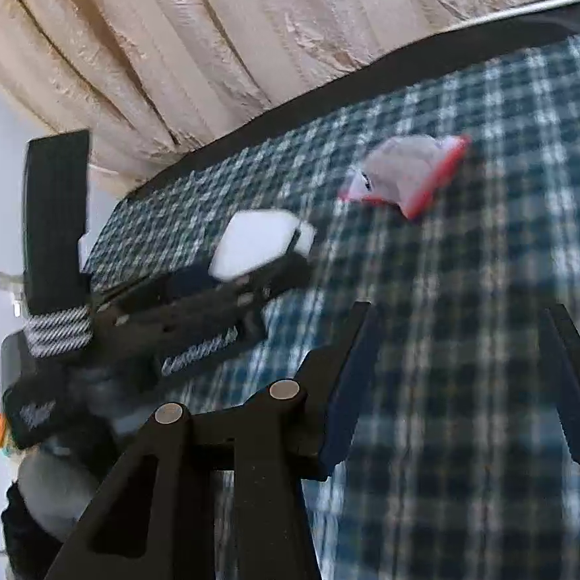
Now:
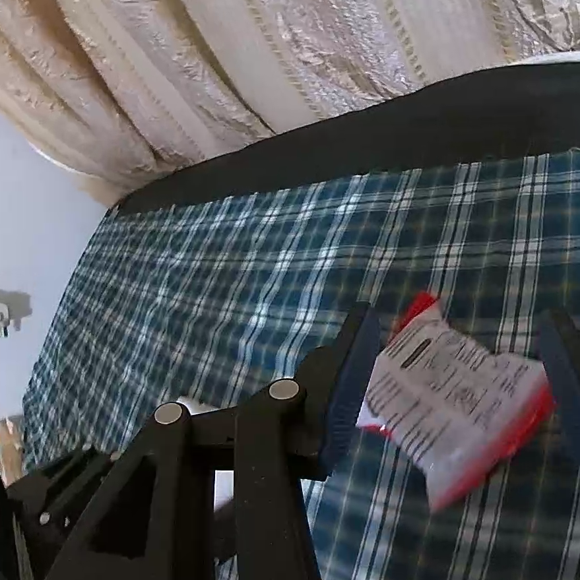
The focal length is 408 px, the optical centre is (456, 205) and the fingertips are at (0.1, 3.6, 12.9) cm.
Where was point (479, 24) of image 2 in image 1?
[413, 10]
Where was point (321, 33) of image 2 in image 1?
[314, 25]
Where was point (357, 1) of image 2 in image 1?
[339, 1]
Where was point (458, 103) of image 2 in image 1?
[404, 60]
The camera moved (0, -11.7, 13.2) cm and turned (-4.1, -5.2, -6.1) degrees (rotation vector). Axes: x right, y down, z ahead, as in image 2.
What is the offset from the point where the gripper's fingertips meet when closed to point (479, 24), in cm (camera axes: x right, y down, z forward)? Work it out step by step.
Same point in image 1: (413, 10)
Lens distortion: too large to triangulate
Estimated depth ≈ 24.1 cm
Right of the camera ≈ 1.5 cm
Down from the camera ≈ -11.5 cm
Offset = (right, down, depth) - fingertips = (1.5, -11.5, 24.1) - (0.1, 3.6, 12.9) = (1.4, -15.1, 11.2) cm
Is that point where the fingertips would close? no
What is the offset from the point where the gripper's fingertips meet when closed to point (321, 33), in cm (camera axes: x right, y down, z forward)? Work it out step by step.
Same point in image 1: (314, 25)
Lens distortion: too large to triangulate
Estimated depth ≈ 26.0 cm
Right of the camera ≈ -9.6 cm
Down from the camera ≈ -12.3 cm
Offset = (right, down, depth) - fingertips = (-9.6, -12.3, 26.0) - (0.1, 3.6, 12.9) = (-9.7, -15.9, 13.1) cm
Is that point where the fingertips would close? no
